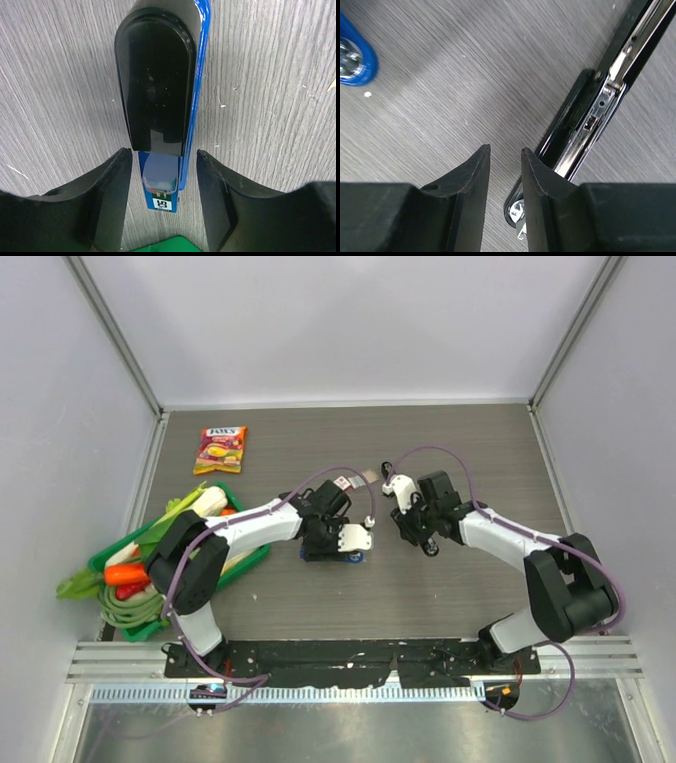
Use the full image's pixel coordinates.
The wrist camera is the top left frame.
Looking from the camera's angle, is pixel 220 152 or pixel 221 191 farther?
pixel 220 152

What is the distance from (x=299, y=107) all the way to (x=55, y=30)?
0.164 m

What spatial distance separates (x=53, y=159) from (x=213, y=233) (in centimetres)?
16.3

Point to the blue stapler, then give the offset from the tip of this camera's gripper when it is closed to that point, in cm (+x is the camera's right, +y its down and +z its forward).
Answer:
(157, 68), offset (0.0, -3.7, -8.3)

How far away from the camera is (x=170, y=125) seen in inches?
3.22

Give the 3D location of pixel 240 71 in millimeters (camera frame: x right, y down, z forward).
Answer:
(44, -34, 126)

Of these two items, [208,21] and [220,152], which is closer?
[208,21]

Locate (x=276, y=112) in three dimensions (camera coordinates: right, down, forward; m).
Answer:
(0.072, -0.010, 0.137)

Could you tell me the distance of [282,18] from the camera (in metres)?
0.108

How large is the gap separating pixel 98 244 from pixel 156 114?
53 millimetres

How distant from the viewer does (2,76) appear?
151mm

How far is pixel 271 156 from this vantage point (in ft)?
0.517

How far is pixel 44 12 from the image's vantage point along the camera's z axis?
0.403 feet

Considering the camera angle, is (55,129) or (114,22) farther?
(55,129)

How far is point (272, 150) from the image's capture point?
0.154 m

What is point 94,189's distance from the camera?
0.247ft

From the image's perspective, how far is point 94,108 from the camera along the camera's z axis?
156 mm

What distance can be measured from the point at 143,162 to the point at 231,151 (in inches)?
3.10
